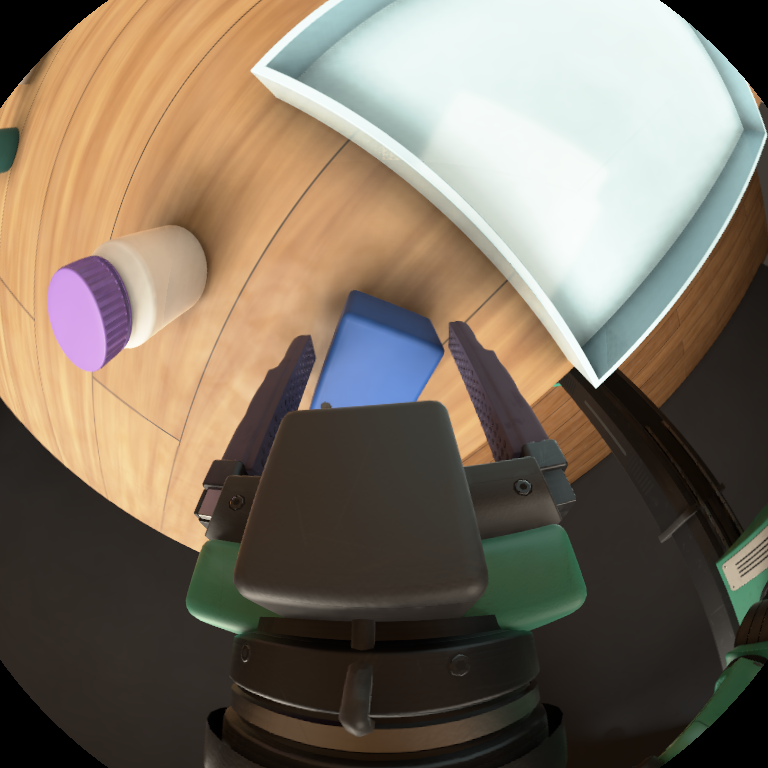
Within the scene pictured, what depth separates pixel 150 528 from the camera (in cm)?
106.7

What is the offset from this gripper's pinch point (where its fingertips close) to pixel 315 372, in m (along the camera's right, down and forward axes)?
(-0.051, 0.017, 0.049)

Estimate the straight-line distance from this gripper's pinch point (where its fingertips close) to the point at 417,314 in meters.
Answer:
0.038

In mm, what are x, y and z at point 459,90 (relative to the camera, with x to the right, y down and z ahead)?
(45, -175, 100)

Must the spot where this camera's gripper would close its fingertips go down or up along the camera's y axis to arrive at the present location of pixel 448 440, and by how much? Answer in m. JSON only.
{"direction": "down", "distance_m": 0.035}

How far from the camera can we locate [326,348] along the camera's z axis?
205 mm

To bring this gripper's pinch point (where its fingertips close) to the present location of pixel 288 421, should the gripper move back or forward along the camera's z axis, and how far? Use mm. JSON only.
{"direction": "back", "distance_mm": 117}

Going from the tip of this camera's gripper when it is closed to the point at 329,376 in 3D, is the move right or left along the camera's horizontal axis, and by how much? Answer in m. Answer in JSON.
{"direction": "left", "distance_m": 0.029}

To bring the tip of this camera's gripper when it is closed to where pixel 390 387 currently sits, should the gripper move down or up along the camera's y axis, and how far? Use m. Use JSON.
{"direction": "down", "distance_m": 0.028}

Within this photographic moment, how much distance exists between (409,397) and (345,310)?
0.063 metres

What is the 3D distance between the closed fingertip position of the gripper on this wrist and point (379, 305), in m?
0.022

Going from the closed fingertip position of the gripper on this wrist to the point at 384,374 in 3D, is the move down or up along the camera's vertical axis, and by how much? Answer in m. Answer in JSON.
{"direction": "down", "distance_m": 0.021}

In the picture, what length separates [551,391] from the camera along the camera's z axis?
118.6cm

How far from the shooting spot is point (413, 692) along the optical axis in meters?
0.019

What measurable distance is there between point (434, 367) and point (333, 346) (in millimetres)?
57

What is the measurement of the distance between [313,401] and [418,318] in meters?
0.085

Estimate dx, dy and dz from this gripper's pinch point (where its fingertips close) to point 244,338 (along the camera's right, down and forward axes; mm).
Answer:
(-104, -8, 30)

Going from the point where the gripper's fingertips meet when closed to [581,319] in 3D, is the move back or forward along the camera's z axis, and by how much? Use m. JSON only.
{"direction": "forward", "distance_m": 0.021}

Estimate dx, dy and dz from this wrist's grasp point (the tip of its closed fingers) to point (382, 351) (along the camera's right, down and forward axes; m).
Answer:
(0.001, 0.009, -0.015)

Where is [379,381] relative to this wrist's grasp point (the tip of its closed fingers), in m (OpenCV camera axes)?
(0.000, 0.025, -0.004)
